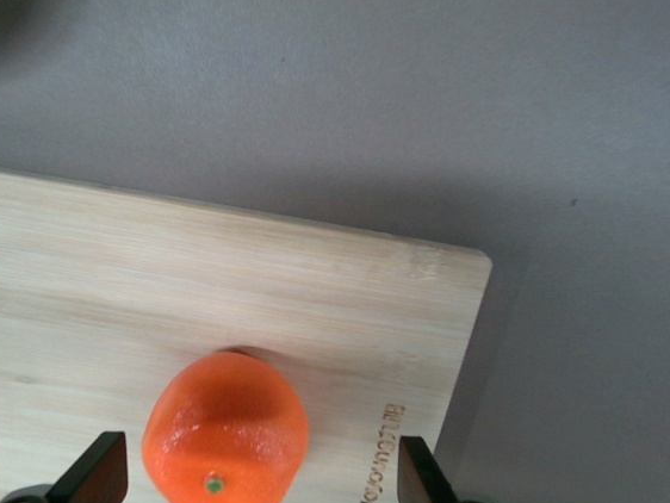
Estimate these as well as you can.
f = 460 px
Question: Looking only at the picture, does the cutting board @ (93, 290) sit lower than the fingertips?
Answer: Nope

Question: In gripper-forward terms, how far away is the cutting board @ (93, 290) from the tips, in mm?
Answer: 68 mm

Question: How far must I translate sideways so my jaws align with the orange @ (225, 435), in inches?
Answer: 0.7 in left

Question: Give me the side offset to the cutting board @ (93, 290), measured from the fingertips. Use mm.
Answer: 88 mm left

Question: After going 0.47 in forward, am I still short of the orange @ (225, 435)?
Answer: Yep

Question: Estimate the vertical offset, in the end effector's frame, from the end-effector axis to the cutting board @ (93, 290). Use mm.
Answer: 55 mm up

